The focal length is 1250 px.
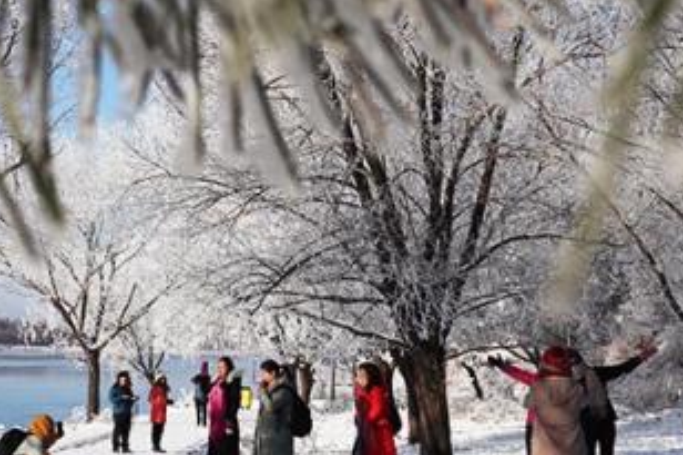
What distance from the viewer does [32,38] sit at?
1.10 metres

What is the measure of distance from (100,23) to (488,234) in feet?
50.5

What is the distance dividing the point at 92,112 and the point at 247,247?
16.2 meters

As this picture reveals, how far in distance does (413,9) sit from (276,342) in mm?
30342

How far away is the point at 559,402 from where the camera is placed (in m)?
9.23

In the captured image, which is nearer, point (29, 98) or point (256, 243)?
point (29, 98)

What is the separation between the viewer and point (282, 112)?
16662 millimetres

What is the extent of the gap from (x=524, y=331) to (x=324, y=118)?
2443 centimetres

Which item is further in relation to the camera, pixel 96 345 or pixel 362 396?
pixel 96 345

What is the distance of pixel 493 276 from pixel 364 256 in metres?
2.32

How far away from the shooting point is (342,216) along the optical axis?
638 inches

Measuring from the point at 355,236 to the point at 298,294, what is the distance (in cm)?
113

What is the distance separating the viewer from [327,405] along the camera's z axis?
5378 cm

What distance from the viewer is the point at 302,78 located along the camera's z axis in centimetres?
103

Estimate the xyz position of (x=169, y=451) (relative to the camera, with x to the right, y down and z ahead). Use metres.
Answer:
(-3.52, 4.60, 25.40)

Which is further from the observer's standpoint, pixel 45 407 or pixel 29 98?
pixel 45 407

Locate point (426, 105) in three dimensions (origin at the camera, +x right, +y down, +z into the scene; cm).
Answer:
(105, -152, 1580)

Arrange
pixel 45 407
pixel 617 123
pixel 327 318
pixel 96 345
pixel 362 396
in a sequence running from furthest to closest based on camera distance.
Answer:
pixel 45 407
pixel 96 345
pixel 327 318
pixel 362 396
pixel 617 123

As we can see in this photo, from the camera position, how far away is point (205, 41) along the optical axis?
14113 mm

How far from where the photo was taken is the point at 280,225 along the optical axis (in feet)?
61.9

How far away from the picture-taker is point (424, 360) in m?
16.4

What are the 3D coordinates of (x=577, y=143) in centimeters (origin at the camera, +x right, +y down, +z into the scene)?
(268, -97, 1474)

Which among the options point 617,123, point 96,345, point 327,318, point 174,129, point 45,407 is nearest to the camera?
point 617,123
